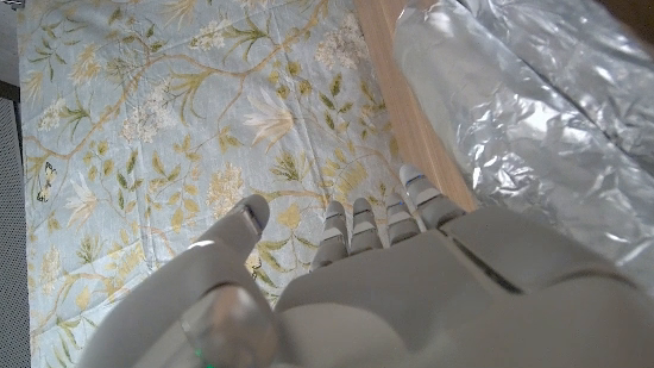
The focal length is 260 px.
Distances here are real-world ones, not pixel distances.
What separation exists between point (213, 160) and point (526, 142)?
0.492 m

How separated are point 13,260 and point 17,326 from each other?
0.451 feet

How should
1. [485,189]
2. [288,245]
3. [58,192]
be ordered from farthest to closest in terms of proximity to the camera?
1. [58,192]
2. [288,245]
3. [485,189]

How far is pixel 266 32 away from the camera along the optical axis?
56.9 centimetres

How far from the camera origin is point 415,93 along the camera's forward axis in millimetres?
197

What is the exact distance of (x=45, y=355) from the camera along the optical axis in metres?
0.517

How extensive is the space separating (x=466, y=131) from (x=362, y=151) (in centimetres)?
36.1

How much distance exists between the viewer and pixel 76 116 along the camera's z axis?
1.982 feet

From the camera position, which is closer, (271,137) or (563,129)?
(563,129)

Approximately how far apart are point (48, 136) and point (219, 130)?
45.7 cm

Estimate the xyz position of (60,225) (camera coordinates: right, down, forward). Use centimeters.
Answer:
(-56.8, 8.2, 56.3)

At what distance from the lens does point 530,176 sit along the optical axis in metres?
0.116

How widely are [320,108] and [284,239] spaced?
0.240m

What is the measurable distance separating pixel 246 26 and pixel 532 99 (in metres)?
0.596

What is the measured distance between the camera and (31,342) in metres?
0.532

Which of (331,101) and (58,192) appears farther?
(58,192)

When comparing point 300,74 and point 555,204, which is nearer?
point 555,204

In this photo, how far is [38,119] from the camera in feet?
2.113

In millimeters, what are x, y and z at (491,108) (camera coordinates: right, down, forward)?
(83, -35, 135)

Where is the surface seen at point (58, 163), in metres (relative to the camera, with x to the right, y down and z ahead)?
(-0.605, -0.041, 0.598)

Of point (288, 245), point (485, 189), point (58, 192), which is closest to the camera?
point (485, 189)

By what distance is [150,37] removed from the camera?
61.4 centimetres

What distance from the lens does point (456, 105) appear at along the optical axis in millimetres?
153
